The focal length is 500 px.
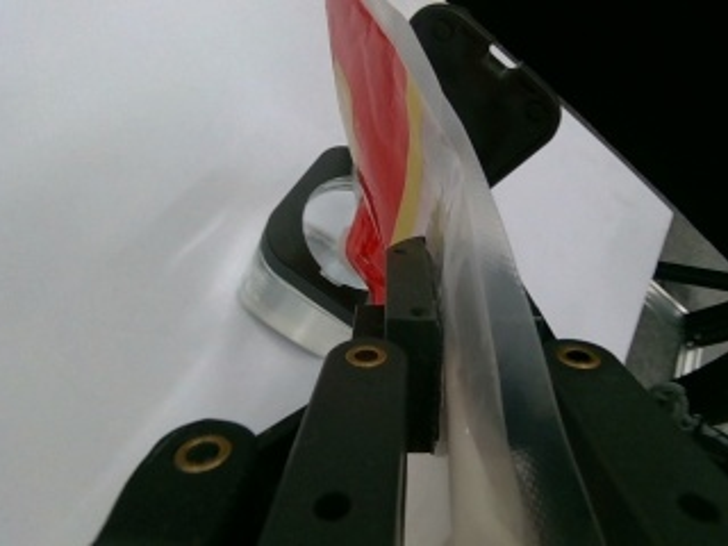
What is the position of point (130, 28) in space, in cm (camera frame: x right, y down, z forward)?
(-14.3, -15.0, 31.0)

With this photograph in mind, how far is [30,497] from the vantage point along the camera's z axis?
0.22m

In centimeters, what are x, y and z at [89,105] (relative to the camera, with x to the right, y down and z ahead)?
(-15.3, -9.4, 28.4)

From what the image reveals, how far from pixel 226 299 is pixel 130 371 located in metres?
0.06

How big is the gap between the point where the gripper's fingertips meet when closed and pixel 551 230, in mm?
308

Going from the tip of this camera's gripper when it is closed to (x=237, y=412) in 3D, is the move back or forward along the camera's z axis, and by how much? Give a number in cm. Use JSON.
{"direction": "forward", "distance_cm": 14.7}

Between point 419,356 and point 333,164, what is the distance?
0.16 meters

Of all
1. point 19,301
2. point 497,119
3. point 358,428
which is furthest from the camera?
point 19,301

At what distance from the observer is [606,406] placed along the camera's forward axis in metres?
0.06

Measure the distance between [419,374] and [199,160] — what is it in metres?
0.25

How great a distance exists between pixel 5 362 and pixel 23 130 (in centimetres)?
12.2

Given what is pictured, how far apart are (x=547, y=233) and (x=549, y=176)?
0.06 m

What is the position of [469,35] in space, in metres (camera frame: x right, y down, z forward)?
(0.040, -0.089, 0.183)

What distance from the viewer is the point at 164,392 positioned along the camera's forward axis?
0.25m

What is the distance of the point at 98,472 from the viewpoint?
22.8cm

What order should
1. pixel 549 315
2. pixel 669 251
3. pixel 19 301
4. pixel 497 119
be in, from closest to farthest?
pixel 497 119
pixel 19 301
pixel 549 315
pixel 669 251

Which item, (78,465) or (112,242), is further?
(112,242)

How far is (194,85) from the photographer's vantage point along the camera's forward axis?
313 millimetres

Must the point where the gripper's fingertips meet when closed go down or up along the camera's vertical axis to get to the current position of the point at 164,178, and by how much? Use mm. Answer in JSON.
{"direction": "up", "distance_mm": 55}

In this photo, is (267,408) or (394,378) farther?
(267,408)

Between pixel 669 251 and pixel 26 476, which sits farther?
pixel 669 251

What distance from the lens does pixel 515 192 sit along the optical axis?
38.5 centimetres

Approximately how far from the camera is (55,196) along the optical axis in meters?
0.26

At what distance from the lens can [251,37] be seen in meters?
0.34

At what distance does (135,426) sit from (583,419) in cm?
23.0

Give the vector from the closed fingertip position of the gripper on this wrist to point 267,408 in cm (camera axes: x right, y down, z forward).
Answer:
(-6.7, 7.0, 15.3)

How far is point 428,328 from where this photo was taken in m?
0.08
